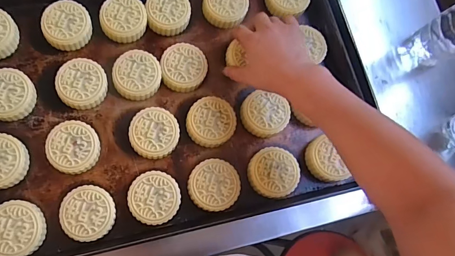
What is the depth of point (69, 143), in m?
0.454
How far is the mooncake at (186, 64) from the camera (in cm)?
51.3
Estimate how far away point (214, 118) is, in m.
0.484
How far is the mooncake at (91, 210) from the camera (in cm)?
44.7
